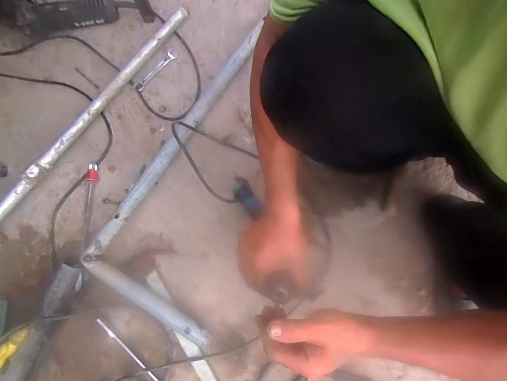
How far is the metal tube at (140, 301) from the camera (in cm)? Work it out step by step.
Edge pixels: (85, 260), (207, 342)
Real size across the view ≈ 28.5 cm
Size in pixels = √((207 - 85)² + (342 - 260)²) = 147 px
Focal length ≈ 270 px
Distance from the camera = focal length × real size / size in pixels = 270 × 28.5 / 147 = 52.3 cm
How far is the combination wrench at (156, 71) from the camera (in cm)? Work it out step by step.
Edge pixels: (135, 89), (175, 52)
Real size across the view ≈ 13.8 cm
Size in pixels = √((175 - 135)² + (89 - 52)²) = 54 px
Distance from the camera = focal length × real size / size in pixels = 270 × 13.8 / 54 = 69.0 cm
